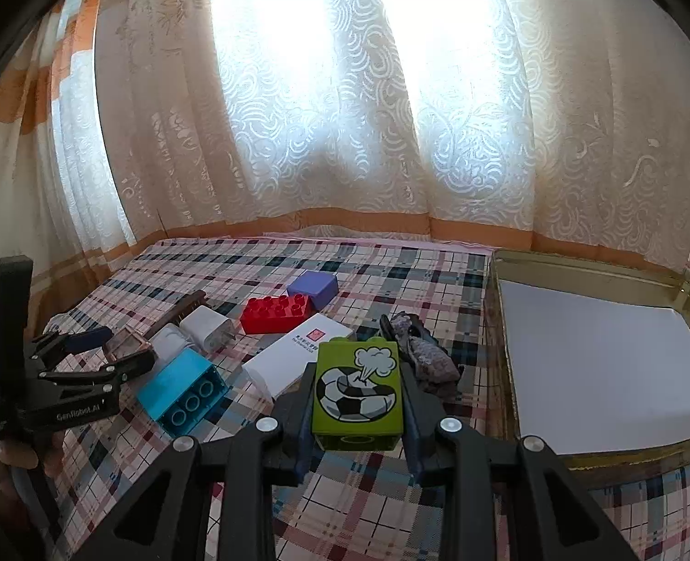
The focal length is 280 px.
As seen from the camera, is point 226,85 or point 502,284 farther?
point 226,85

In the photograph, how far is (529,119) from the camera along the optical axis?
226mm

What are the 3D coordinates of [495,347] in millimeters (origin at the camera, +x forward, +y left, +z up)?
(160, -98, -43)

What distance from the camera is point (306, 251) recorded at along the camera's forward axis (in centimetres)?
39.1

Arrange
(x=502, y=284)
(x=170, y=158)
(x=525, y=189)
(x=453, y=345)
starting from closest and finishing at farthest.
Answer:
(x=453, y=345) < (x=502, y=284) < (x=525, y=189) < (x=170, y=158)

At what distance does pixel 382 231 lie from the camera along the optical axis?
396mm

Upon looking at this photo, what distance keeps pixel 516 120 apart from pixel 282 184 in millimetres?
340

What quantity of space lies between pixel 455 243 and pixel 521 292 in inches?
5.39

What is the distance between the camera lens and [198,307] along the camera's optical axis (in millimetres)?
274

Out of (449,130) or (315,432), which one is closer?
(315,432)

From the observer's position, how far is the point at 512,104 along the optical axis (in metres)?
0.222

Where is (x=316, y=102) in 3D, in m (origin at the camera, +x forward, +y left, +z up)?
(0.348, 0.044, 0.258)

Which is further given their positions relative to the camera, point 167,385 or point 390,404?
point 167,385

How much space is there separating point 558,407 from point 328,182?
393 millimetres

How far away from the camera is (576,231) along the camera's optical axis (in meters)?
0.272

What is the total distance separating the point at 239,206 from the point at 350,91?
0.893 feet

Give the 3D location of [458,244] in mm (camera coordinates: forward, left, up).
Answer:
(349, -148, 49)

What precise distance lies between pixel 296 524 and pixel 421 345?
0.443 feet

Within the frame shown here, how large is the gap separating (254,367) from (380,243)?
0.833 feet

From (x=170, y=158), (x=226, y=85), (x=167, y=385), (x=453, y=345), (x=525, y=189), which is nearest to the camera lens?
(x=167, y=385)

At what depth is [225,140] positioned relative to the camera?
37.6cm

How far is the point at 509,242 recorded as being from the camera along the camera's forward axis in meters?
0.325

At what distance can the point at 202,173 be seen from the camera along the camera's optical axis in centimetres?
44.3
